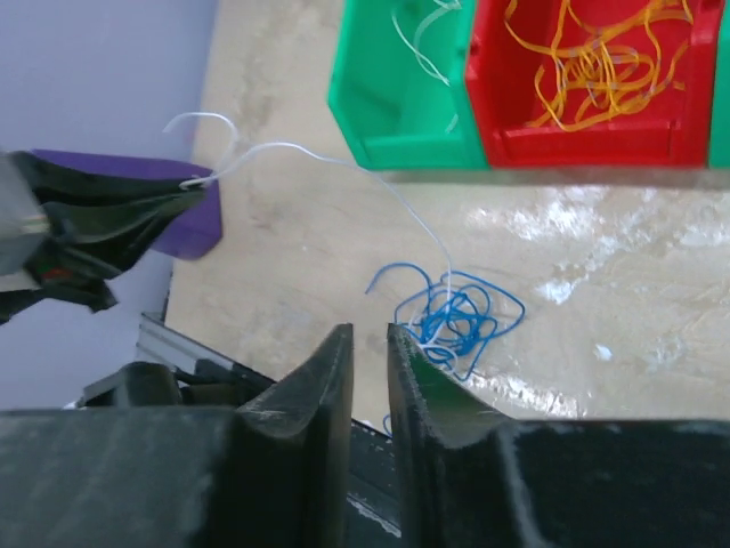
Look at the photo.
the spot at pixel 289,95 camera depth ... 50.7 cm
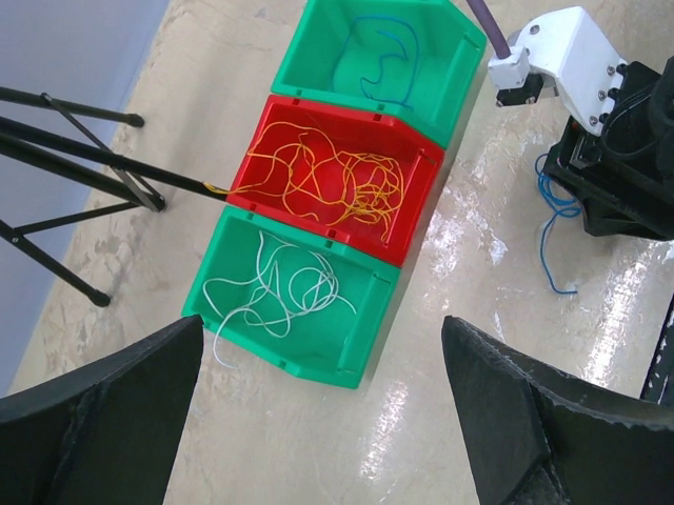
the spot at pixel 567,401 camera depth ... 7.3 cm
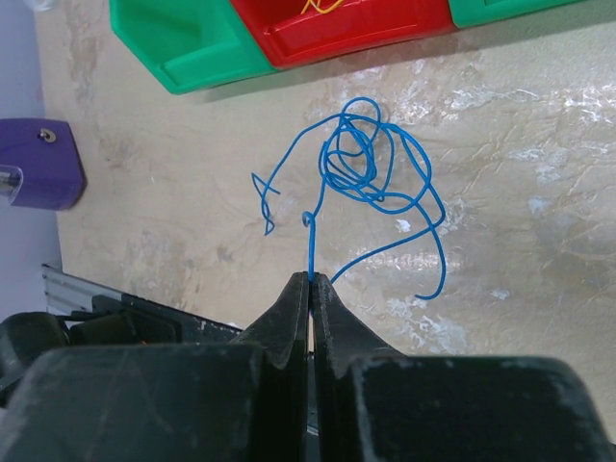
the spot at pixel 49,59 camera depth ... 53.7 cm
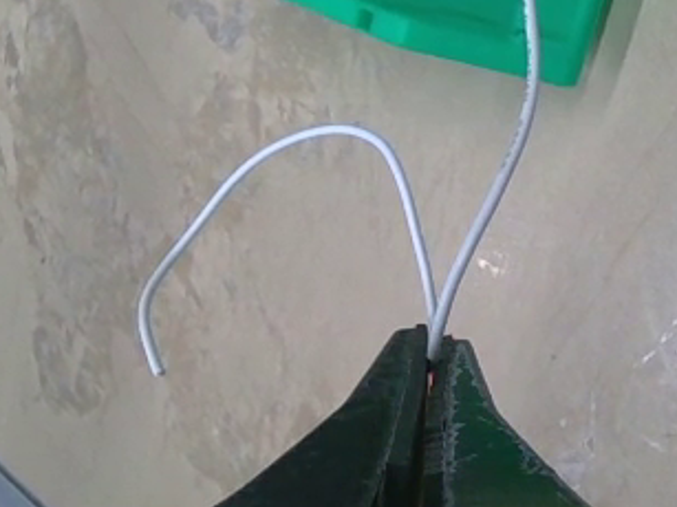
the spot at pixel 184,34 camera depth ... 46.2 cm
